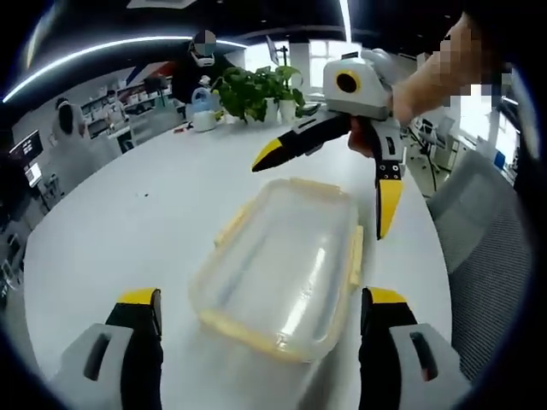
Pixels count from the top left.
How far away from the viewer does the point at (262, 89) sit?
Its depth is about 23.3 in.
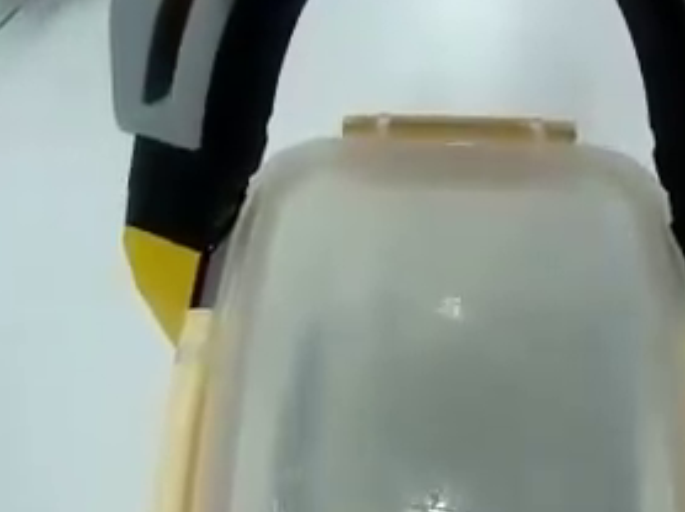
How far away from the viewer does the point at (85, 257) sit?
Its depth is about 9.4 in.
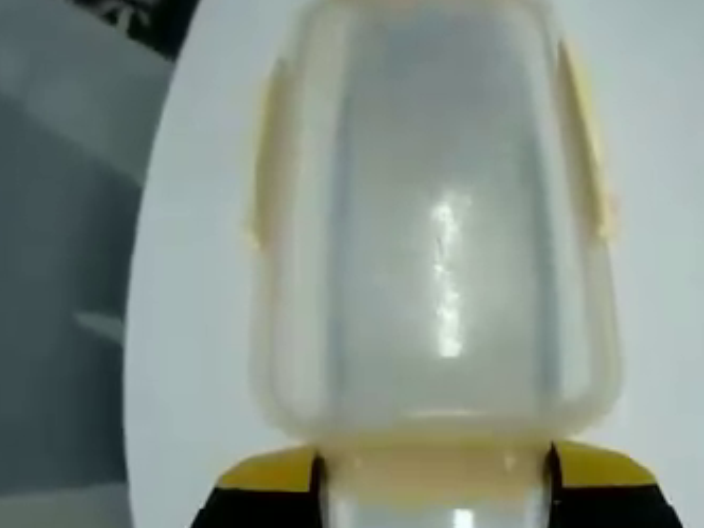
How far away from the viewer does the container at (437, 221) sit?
Its depth is about 7.0 in.
